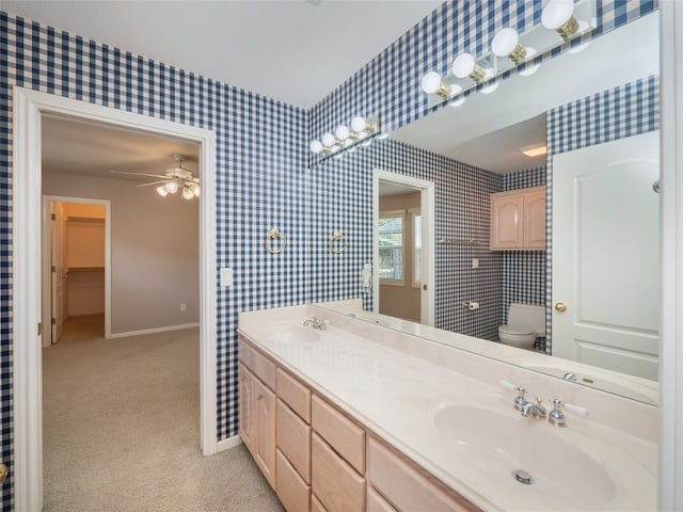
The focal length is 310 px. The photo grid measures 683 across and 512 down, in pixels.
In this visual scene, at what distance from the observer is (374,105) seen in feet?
6.02

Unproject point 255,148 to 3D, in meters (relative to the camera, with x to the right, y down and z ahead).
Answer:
(-0.60, -0.75, 2.17)

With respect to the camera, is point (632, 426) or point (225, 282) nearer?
point (632, 426)

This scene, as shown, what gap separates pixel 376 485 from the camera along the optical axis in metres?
0.92

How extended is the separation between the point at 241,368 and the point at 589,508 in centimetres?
180

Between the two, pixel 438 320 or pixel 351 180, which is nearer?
pixel 438 320

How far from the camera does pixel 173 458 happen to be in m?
1.97

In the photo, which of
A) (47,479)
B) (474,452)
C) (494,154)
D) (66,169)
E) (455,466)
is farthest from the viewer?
(66,169)

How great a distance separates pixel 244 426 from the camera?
199 centimetres

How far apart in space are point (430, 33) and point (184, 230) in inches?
193

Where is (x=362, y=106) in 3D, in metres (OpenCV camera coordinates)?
(0.13, -0.93, 1.92)

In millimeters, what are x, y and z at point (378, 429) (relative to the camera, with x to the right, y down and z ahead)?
(107, 503, 900)

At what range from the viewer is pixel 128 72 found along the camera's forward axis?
5.71 feet

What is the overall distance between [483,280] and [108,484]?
2291 millimetres

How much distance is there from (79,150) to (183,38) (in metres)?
2.74

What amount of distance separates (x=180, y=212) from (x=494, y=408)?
214 inches

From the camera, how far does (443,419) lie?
1003 mm

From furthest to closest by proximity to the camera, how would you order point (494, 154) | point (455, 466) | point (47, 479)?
point (47, 479) > point (494, 154) > point (455, 466)

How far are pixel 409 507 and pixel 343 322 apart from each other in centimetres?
125

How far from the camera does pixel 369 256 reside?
199 cm

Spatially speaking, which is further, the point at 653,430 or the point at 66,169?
the point at 66,169

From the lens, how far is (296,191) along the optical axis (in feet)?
7.63

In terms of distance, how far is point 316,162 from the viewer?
2309 millimetres
